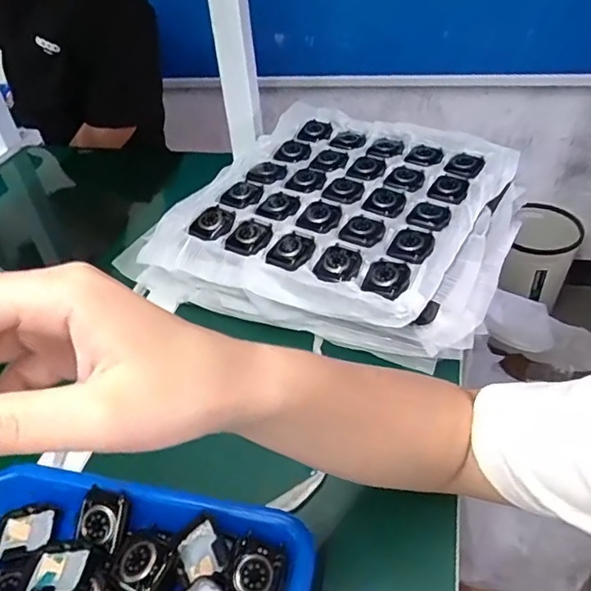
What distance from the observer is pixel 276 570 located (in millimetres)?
333

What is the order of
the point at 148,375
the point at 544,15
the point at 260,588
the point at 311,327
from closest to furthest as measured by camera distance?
the point at 148,375
the point at 260,588
the point at 311,327
the point at 544,15

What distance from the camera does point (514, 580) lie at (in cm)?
75.0

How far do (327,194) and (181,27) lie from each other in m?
0.68

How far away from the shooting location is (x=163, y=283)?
553 mm

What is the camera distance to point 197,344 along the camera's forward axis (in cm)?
20.7

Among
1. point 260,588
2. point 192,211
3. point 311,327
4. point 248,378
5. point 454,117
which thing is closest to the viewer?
point 248,378

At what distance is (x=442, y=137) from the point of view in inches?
23.42

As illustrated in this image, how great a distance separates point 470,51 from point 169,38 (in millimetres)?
602

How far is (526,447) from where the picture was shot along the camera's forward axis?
30.0 centimetres

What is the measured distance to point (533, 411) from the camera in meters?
0.31

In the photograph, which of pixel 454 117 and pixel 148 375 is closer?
pixel 148 375

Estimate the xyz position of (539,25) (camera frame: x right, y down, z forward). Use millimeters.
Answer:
(416, -460, 912)

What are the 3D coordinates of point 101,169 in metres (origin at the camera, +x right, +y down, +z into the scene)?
(-0.440, -0.286, 1.215)

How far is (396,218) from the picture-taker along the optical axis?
1.705ft

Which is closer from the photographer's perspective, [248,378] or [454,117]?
[248,378]

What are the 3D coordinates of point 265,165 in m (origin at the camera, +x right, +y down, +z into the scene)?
(-0.034, -0.146, 0.603)

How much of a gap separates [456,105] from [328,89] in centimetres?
25.3

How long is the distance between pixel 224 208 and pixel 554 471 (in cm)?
38.7

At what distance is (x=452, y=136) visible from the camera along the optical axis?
59.5 cm

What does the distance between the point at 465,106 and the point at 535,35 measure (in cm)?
16.0

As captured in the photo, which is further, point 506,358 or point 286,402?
point 506,358

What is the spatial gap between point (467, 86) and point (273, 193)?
59.5 centimetres
